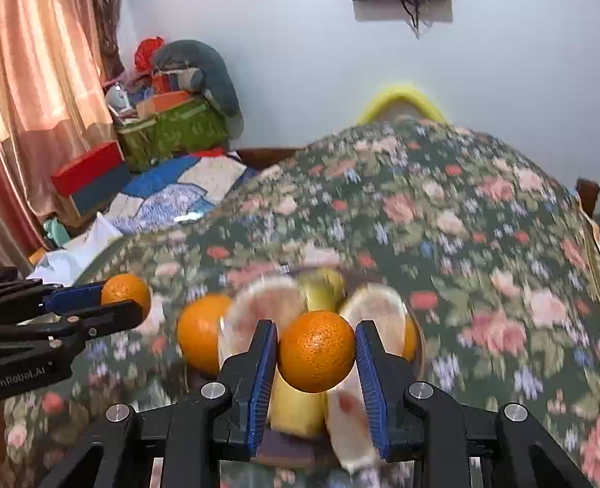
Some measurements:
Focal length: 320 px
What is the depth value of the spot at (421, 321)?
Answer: 26.2 cm.
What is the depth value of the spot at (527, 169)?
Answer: 43.6 cm.
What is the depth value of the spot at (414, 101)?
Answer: 121.4 cm.
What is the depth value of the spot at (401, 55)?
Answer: 113.1 cm.
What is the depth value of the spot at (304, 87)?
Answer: 142.0 cm.
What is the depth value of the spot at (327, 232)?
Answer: 40.6 cm.
